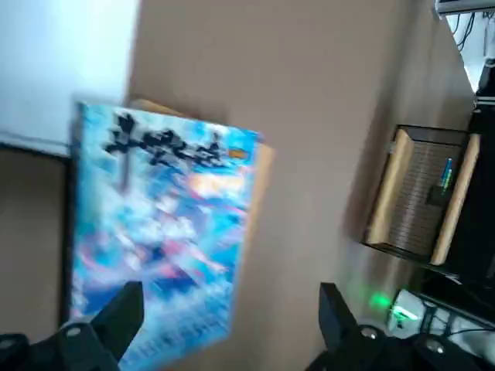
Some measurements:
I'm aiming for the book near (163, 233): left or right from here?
Left
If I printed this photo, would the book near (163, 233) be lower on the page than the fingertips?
No
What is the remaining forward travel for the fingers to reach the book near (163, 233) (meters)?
0.078 meters
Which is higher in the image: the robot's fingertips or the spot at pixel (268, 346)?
The robot's fingertips
